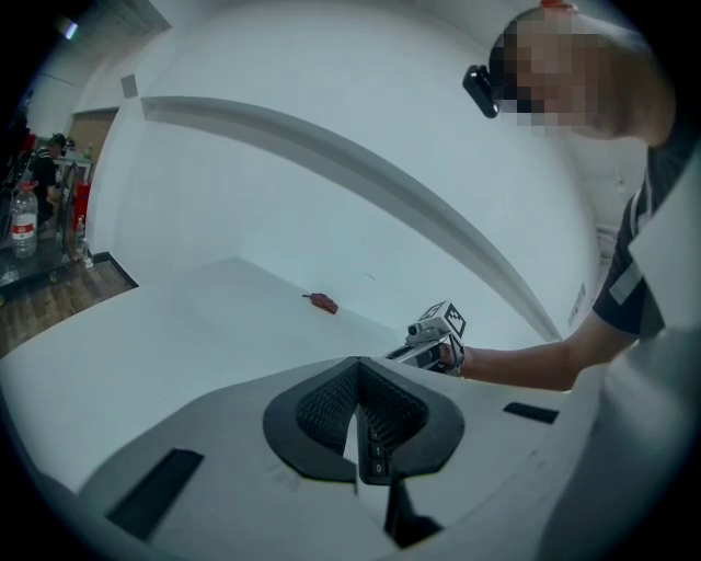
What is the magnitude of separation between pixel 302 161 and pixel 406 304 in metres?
0.865

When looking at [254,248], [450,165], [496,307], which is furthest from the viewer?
[496,307]

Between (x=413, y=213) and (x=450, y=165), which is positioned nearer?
(x=450, y=165)

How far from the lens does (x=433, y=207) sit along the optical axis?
0.685m

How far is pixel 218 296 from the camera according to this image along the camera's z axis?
454 mm

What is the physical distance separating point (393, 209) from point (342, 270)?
1.211ft

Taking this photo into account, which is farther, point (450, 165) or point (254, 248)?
point (254, 248)

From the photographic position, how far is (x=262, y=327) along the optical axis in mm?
461

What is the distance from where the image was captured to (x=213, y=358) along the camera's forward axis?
0.275 m

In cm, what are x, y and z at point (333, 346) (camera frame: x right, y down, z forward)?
(-6.5, 24.1, 55.7)

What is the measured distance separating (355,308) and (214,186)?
98.8 cm

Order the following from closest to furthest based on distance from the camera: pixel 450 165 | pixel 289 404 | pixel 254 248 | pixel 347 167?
pixel 289 404 < pixel 450 165 < pixel 347 167 < pixel 254 248

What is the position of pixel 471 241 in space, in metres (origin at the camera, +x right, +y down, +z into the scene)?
(0.628, -0.195, 0.747)

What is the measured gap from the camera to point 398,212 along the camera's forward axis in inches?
27.62

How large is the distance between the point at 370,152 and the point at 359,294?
63.1 cm

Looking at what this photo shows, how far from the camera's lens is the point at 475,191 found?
54.2 cm

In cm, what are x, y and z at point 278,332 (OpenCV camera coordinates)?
(-22.9, 16.9, 48.0)

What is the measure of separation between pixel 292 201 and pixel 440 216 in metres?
0.689

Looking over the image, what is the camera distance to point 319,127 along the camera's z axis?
476 mm

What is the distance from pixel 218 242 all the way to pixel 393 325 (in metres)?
1.073

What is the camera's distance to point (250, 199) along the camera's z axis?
2.199 feet

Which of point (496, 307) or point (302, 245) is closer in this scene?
point (302, 245)

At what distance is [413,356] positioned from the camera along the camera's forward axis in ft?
0.842
